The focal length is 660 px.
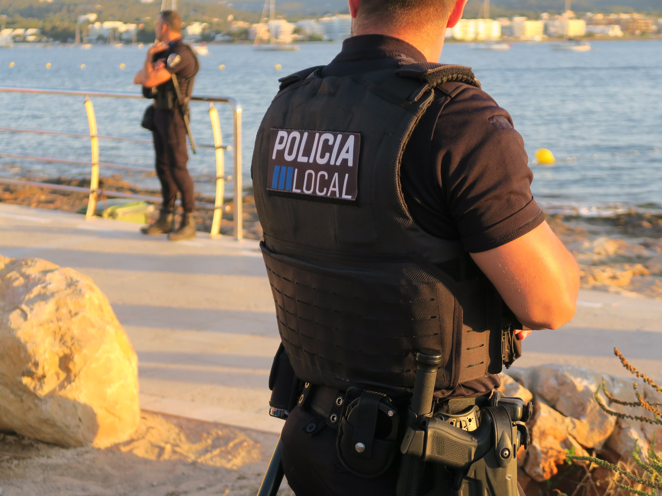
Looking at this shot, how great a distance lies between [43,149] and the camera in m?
18.6

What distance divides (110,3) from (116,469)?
57.1 meters

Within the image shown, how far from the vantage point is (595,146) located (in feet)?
68.5

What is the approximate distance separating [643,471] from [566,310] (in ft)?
4.70

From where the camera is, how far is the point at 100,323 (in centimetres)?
266

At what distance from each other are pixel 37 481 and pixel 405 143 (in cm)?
200

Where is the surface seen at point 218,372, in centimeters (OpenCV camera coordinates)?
(-59, 65, 341)

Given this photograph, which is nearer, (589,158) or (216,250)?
(216,250)

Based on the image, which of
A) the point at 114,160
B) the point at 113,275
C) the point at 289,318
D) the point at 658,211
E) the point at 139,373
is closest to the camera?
the point at 289,318

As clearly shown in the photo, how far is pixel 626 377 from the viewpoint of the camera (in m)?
2.88

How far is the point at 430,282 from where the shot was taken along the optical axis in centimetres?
118

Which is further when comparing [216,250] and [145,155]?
[145,155]

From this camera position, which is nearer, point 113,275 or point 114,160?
point 113,275

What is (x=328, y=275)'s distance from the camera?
1.28 metres

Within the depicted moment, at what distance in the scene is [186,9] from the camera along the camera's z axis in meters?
38.6

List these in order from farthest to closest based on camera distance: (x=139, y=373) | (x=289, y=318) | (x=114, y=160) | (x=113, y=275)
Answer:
1. (x=114, y=160)
2. (x=113, y=275)
3. (x=139, y=373)
4. (x=289, y=318)

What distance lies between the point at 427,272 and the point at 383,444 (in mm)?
334

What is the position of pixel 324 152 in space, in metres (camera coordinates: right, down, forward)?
(-0.01, -0.18, 1.25)

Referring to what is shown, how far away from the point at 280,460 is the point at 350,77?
0.87 meters

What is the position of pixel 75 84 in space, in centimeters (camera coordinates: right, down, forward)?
(-1726, -1105, 4431)

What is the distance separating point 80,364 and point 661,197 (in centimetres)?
1340

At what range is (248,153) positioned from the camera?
17547 mm

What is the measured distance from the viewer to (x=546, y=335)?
386 centimetres
